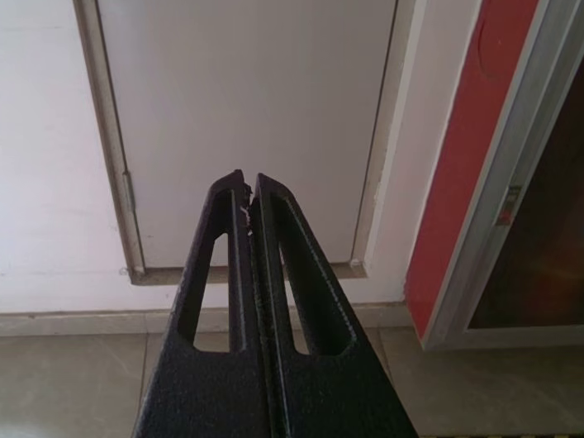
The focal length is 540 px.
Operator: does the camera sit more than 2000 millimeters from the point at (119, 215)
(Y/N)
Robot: N
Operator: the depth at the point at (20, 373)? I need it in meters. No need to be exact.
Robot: That's 1.26 meters.
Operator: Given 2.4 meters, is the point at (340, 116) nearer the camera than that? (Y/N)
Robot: Y
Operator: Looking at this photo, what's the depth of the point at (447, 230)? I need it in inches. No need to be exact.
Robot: The depth is 42 inches.
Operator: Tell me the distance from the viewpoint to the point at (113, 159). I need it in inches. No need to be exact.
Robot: 42 inches or so.
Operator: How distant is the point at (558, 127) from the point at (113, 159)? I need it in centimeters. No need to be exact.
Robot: Around 78 centimeters, point to point.
